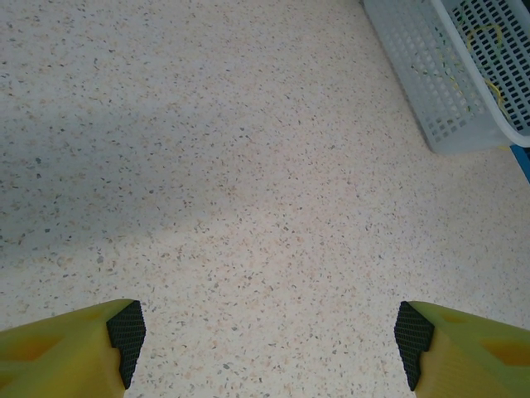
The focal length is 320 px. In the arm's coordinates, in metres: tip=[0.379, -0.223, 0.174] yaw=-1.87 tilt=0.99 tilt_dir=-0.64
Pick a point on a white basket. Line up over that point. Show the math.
White basket: pixel (451, 82)
Going straight down, the gripper lands at: (166, 332)
Gap right in the picture ≈ 0.280 m
Gap up in the picture ≈ 0.280 m
Picture right, in the arm's axes = (cos(yaw), sin(yaw)) = (cos(-1.87), sin(-1.87)) = (-0.295, -0.956)
Picture up, in the arm's axes = (-sin(yaw), cos(yaw)) = (0.956, -0.295)
Move = gap right × picture right + gap up × picture up = 0.280 × (-0.295, -0.956) + 0.280 × (0.956, -0.295) = (0.185, -0.350) m
New position = tip + move = (0.379, -0.223) + (0.185, -0.350) = (0.564, -0.573) m
Length of the move = √(0.185² + (-0.350)²) = 0.396 m
Lined up to begin with (within 0.02 m)? 0.396 ≥ 0.02, so no
